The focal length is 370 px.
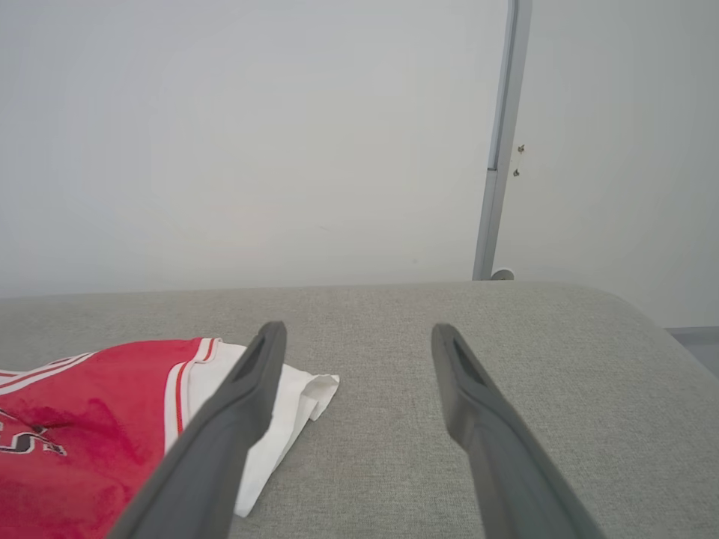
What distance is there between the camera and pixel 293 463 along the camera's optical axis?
0.808 ft

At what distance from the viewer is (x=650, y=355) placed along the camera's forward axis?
34.7 centimetres

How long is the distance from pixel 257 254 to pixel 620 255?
2.227 ft

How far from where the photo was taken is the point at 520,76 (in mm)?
531

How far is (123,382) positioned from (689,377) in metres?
0.461

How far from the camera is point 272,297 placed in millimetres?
438

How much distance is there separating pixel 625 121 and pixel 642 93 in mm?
46

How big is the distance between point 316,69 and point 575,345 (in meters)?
0.445

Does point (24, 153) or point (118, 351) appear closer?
point (118, 351)

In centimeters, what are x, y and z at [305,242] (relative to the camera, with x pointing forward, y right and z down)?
(60.0, -8.8, -4.2)

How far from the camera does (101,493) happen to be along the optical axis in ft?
0.684

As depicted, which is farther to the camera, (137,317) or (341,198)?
(341,198)

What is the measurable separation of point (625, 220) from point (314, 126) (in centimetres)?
58.5

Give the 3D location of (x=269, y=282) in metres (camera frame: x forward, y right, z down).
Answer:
(0.628, -0.152, 0.023)

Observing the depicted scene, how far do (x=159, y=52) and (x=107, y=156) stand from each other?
0.166 metres

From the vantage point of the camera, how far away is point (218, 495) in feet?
0.224

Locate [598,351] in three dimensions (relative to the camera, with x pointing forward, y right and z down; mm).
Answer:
(349, 223, 77)

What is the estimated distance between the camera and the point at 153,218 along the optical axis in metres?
0.567

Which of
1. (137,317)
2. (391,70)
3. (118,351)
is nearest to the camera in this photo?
(118,351)

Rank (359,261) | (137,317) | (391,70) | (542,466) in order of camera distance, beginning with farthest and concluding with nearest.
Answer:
1. (359,261)
2. (391,70)
3. (137,317)
4. (542,466)

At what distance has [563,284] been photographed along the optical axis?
46.7 cm

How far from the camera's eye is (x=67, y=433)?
0.248 m

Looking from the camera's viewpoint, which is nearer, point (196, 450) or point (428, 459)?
point (196, 450)
